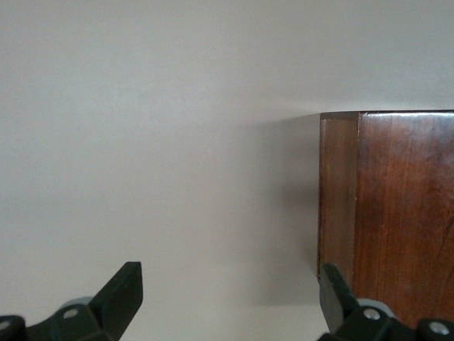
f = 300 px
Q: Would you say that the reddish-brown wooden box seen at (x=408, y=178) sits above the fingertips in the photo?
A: yes
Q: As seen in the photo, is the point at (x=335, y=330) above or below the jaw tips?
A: below
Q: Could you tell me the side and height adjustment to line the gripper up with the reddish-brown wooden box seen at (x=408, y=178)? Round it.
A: right: 0.22 m, then up: 0.02 m
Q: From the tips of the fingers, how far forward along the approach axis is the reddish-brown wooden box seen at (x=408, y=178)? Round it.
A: 0.23 m
